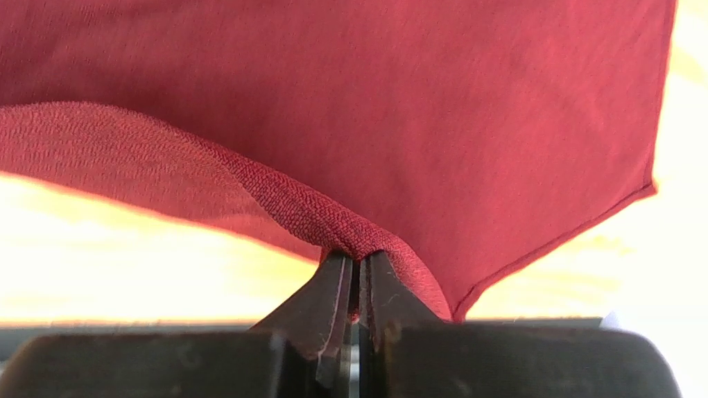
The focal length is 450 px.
Q: Please report the distance between the lens and point (66, 191). Reply in plain English.
A: That's 207 millimeters.
Q: Which is closer to where the photo was taken from, point (274, 329) or point (295, 78)? Reply in plain English.
A: Pretty sure it's point (274, 329).
Q: Checking: how far is point (568, 275) from my camera right now? Reply in plain English.
A: Looks like 419 millimeters.
